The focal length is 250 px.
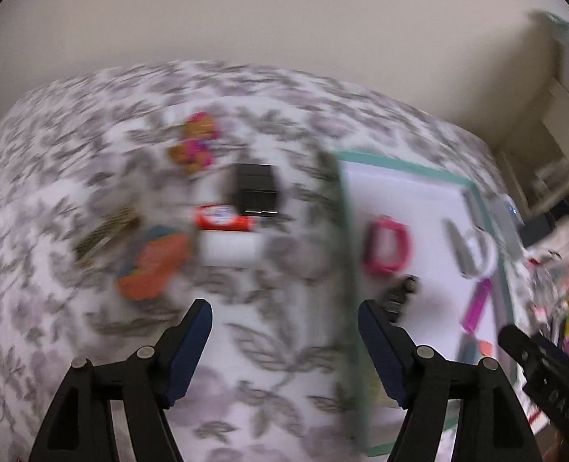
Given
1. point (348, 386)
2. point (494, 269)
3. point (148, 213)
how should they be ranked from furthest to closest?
1. point (494, 269)
2. point (148, 213)
3. point (348, 386)

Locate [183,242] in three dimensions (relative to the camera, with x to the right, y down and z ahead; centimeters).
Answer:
(-8.2, 0.9, 19.1)

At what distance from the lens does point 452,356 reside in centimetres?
19.1

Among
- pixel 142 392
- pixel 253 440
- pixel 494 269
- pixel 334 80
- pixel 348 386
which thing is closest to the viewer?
pixel 142 392

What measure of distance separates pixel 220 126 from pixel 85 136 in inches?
8.30

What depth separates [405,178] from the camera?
28.0 centimetres

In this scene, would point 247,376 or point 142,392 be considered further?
point 247,376

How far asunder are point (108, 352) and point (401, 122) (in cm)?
48.9

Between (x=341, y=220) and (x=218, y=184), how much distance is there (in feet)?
0.423

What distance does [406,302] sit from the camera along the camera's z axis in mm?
181

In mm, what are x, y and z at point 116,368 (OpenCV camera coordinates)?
(-57, 46, 60)

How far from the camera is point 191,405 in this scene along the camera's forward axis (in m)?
0.148

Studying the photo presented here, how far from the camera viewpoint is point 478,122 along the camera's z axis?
0.394 meters

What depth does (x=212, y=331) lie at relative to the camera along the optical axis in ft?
0.590

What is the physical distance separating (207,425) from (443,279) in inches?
10.67

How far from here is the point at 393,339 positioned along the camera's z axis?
0.078 meters

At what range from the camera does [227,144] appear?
0.268 meters

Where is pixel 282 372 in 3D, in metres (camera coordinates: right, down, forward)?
(-0.001, 0.112, 0.173)

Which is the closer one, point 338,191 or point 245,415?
point 245,415

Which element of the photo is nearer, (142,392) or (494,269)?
(142,392)

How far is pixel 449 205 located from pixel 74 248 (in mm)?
454

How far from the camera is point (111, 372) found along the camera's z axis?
0.058 meters

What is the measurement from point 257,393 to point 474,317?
242 millimetres
